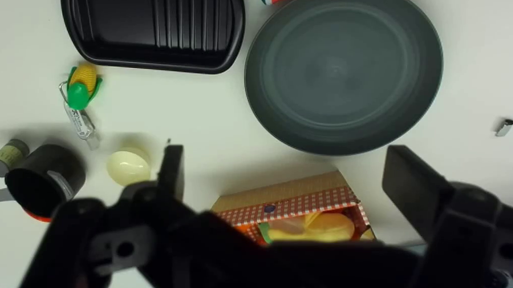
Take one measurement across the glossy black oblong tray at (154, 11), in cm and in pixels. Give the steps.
True size ≈ 25.6 cm
Edge pixels: (62, 11), (244, 19)
Size in the image = √((244 − 62)² + (19 − 11)²) = 182 px
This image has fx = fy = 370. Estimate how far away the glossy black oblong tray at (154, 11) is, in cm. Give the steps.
Depth = focal length × true size / size in the image = 370 × 25.6 / 182 = 52.0 cm
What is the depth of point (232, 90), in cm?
57.4
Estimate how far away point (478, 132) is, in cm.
54.3
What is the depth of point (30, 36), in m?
0.584
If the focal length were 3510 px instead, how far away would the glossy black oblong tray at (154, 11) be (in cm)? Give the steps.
Depth = focal length × true size / size in the image = 3510 × 25.6 / 182 = 493.7 cm
